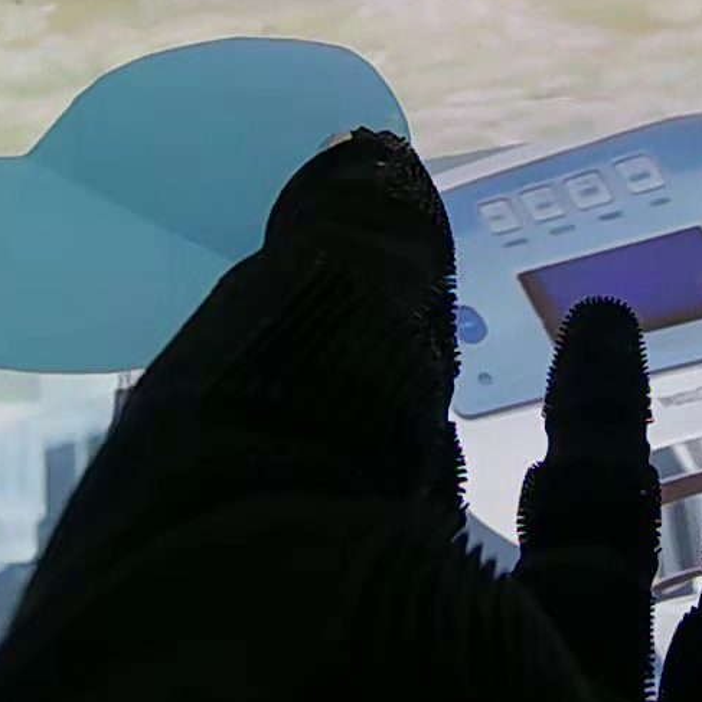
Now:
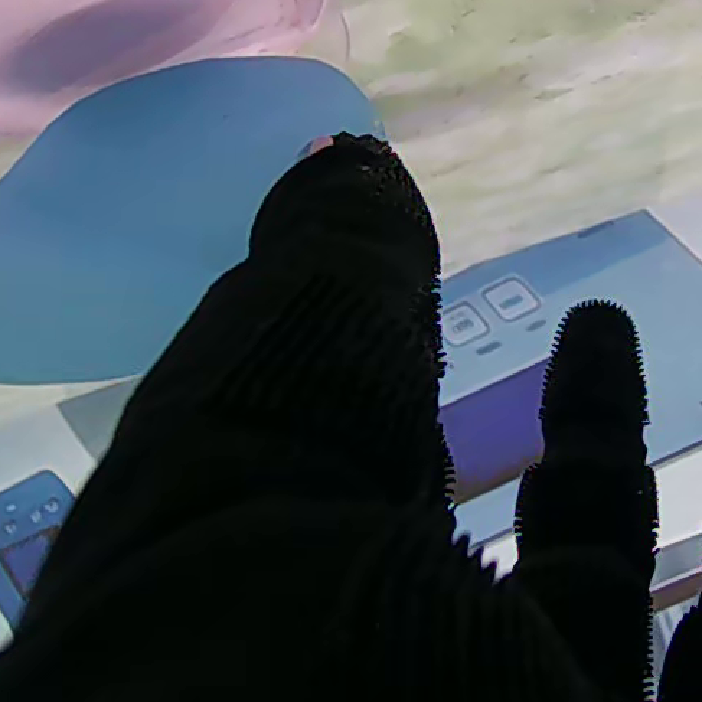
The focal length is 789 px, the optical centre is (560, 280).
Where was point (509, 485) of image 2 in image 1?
hidden
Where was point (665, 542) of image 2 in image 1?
out of view
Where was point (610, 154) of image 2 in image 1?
out of view
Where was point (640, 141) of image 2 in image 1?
out of view
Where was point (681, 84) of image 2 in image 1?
out of view
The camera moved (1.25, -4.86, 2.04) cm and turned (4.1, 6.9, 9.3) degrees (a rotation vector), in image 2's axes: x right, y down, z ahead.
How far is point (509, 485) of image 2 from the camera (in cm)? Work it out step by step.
In image 1: hidden, so can't triangulate
Depth ≈ 51.1 cm
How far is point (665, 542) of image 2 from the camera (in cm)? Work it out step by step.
In image 1: out of view, so can't triangulate
Depth ≈ 49.7 cm
